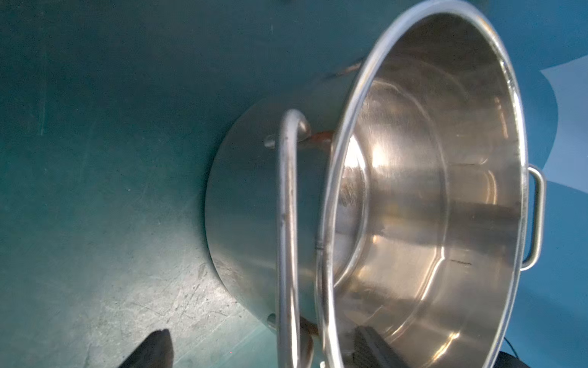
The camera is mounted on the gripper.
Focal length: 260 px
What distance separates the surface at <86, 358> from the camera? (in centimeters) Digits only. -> 19.5
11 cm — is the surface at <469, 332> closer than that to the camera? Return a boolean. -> False
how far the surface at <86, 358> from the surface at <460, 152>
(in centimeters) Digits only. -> 37.4
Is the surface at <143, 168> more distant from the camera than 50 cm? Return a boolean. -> False
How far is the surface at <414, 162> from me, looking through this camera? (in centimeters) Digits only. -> 30.3
